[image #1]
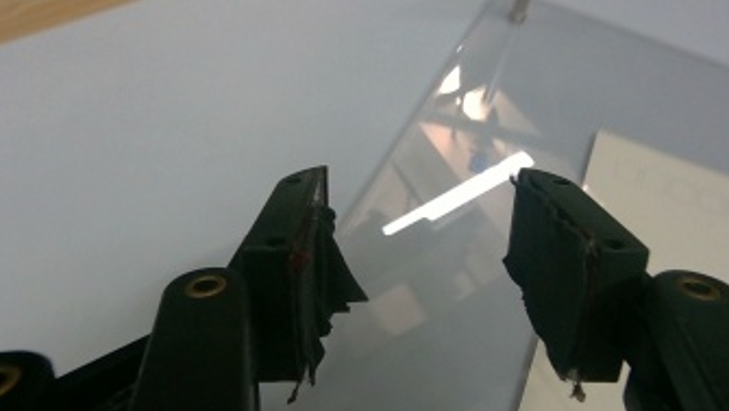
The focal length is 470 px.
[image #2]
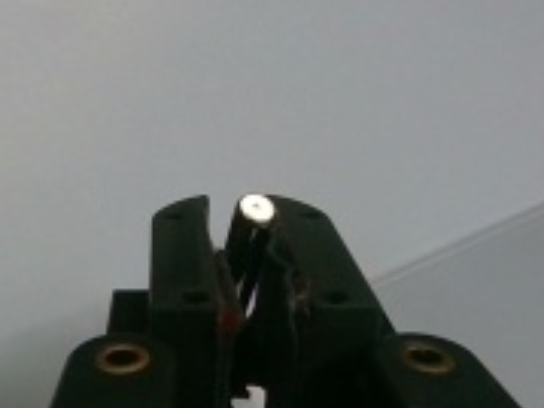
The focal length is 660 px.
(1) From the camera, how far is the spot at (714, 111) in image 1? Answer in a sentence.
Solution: The depth is 19.5 cm.
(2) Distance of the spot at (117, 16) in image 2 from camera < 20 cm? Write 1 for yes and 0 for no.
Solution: 0
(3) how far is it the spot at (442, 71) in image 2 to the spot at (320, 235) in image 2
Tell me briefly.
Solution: ~19.7 cm
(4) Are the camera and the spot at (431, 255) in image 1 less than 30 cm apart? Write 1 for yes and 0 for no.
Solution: 1
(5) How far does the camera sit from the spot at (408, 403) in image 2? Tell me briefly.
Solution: 6.6 cm from the camera.
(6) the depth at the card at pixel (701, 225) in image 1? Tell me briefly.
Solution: Depth: 17.0 cm.
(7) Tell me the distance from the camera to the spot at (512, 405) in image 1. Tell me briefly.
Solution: Around 14.2 cm.
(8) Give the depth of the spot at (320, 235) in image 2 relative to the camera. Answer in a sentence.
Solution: I'd say 9.3 cm.
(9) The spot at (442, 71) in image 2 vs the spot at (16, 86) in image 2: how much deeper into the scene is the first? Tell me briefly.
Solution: Around 6.7 cm, I think.
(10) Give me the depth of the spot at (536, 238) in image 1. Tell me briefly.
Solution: Around 9.1 cm.
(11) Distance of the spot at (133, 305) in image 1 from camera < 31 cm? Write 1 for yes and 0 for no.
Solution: 1
